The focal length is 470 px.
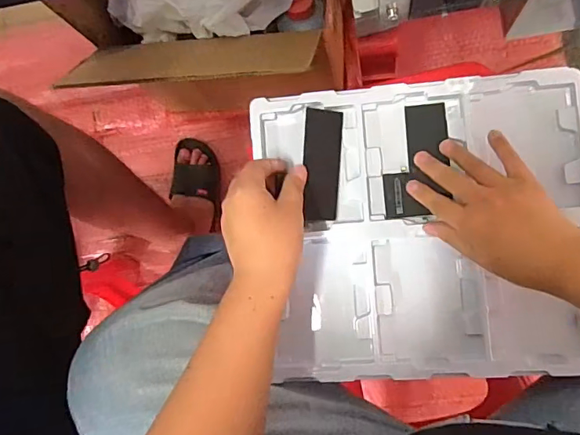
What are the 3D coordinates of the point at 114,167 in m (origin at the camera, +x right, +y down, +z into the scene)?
(-0.277, -0.080, 0.761)

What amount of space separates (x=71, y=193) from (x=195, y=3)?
0.33m

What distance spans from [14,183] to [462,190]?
491 millimetres

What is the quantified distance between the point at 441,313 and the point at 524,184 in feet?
0.48

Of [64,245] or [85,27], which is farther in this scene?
[85,27]

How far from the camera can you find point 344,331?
45.4cm

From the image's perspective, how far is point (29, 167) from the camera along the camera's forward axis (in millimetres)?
581

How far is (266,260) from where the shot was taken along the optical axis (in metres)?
0.37

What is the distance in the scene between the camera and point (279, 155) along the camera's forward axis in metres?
0.48

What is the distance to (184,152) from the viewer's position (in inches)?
39.89

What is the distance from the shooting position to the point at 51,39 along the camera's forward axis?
1183mm

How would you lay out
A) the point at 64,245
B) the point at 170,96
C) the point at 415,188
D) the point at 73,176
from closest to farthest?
the point at 415,188 → the point at 64,245 → the point at 73,176 → the point at 170,96

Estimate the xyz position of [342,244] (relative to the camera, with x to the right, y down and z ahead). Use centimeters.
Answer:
(5.2, 2.6, 46.0)

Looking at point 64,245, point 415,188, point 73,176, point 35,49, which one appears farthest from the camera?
point 35,49

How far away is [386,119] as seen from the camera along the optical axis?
0.46 metres

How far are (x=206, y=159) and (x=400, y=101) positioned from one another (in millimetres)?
635

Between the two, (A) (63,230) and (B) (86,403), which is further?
(A) (63,230)

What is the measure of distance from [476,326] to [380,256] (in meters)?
0.11

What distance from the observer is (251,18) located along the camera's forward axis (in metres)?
0.72

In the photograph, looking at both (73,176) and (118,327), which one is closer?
(118,327)

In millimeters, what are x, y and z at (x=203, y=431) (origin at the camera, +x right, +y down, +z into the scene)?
(-56, 139, 314)

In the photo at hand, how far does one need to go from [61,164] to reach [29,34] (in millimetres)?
663

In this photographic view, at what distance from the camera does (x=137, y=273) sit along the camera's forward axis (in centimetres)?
103.8
